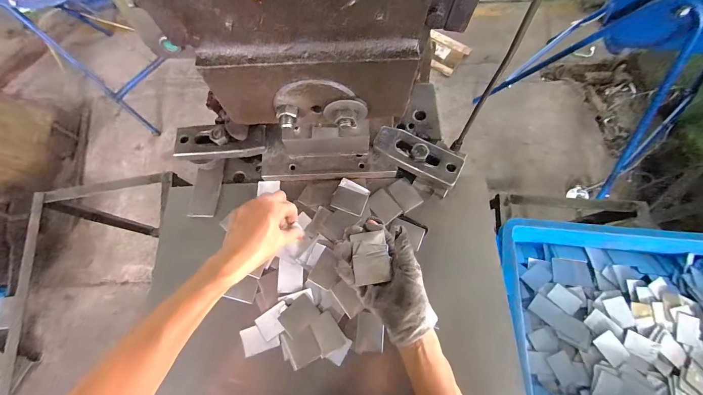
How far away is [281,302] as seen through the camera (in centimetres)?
41.3

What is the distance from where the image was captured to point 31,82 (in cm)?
157.2

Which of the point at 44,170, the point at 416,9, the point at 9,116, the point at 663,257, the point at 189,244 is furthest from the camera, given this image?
the point at 44,170

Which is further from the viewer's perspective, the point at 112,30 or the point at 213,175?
the point at 112,30

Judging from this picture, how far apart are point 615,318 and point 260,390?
0.578m

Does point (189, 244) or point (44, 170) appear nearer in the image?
point (189, 244)

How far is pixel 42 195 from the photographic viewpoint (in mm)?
740

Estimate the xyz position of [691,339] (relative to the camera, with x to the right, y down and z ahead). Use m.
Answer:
(0.564, 0.235, 0.504)

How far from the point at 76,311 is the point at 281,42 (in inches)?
59.24

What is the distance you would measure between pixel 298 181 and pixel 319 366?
0.264 metres

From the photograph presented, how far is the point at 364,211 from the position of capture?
452mm

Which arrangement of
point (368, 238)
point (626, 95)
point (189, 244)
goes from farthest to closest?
point (626, 95)
point (189, 244)
point (368, 238)

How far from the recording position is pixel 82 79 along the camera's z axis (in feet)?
5.039

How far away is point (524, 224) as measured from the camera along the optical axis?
505 millimetres

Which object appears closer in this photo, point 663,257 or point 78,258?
point 663,257

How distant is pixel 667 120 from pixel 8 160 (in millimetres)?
2584

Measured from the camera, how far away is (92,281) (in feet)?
3.947

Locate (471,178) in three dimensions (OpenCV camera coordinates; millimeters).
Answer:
(547, -89, 1390)

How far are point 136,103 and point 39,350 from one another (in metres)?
1.113

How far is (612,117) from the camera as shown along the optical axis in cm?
145.6

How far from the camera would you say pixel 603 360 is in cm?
49.6

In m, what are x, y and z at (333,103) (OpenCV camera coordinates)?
(-0.016, -0.082, 0.266)

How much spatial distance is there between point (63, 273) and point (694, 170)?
246.2cm
